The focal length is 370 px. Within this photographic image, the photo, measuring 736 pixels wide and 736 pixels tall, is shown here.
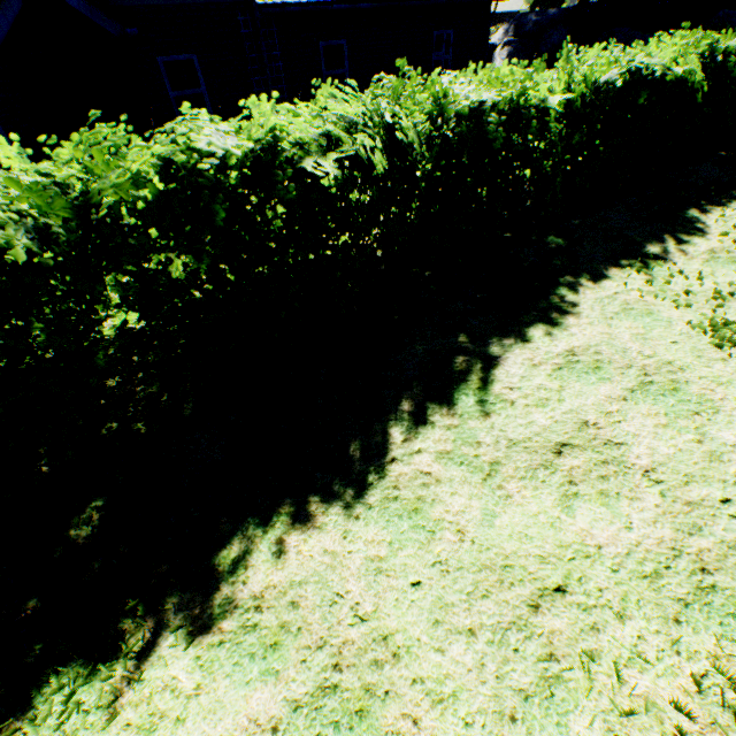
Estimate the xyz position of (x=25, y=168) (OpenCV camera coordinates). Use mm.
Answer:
(-3214, -1874, 3457)

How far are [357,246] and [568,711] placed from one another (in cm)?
472

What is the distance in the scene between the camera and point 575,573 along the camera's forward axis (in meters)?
2.82

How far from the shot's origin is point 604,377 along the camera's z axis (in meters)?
3.96

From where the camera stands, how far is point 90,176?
293 centimetres

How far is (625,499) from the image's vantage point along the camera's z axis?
316 centimetres

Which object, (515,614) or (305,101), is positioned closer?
(515,614)

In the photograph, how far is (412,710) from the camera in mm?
2295

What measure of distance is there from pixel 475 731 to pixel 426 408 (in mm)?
2491

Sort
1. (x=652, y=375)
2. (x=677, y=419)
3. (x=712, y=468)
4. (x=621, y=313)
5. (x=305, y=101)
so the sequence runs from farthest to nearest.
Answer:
(x=305, y=101) > (x=621, y=313) > (x=652, y=375) > (x=677, y=419) > (x=712, y=468)

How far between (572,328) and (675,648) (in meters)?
3.22

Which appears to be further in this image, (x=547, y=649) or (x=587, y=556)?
(x=587, y=556)

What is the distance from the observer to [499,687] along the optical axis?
7.79ft

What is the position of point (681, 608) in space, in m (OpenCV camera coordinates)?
(2.19, 1.68, 2.57)

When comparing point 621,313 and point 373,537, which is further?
point 621,313

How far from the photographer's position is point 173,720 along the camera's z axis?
2.32 metres

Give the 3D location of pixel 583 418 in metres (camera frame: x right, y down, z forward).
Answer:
(2.16, 0.50, 3.69)

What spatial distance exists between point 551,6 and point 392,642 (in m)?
44.1

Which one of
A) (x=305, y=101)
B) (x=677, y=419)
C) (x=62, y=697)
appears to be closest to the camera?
(x=62, y=697)

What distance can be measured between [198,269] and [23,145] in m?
9.75

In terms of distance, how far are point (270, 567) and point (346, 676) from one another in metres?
0.93

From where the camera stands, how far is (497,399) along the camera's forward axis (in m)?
3.97

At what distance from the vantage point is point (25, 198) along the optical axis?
2615mm
